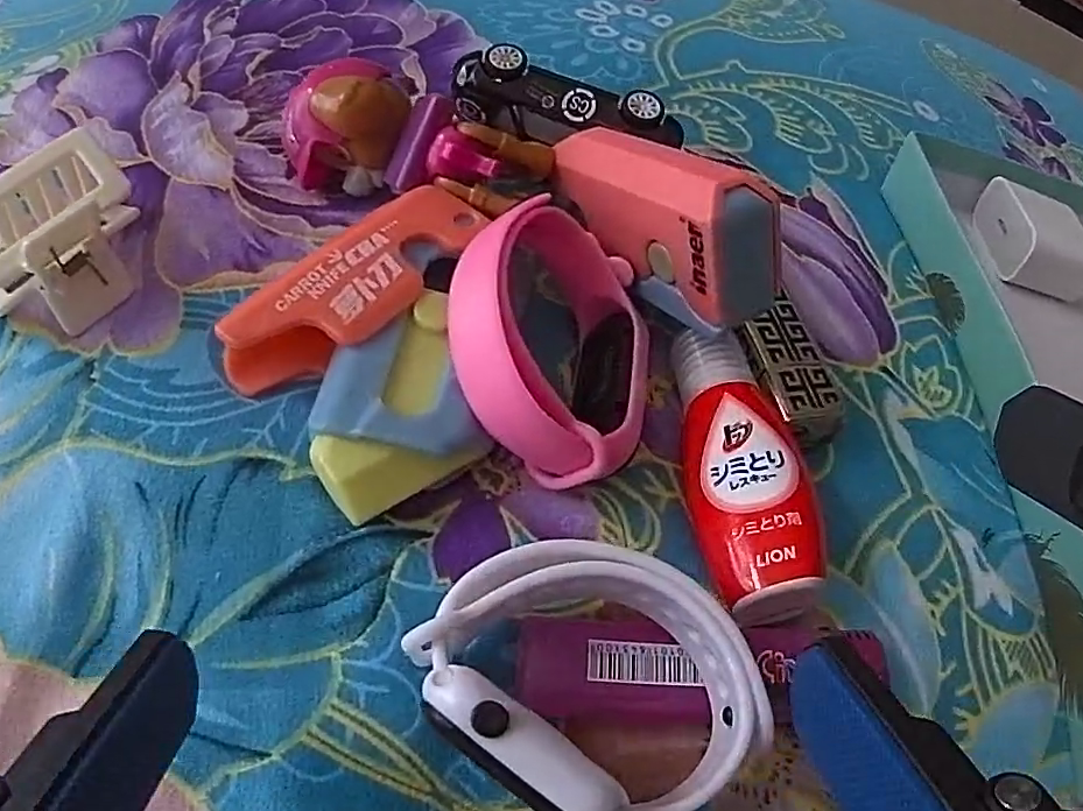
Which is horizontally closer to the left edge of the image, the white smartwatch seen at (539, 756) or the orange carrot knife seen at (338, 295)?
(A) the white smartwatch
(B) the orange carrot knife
B
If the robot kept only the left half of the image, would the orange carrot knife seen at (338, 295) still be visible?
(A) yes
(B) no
A
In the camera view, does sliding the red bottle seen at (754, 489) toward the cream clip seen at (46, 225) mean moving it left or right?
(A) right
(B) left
B
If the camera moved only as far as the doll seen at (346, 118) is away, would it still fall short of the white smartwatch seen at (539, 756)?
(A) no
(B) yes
A
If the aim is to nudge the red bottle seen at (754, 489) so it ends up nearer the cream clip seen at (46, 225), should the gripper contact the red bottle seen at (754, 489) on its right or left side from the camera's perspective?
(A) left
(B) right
B
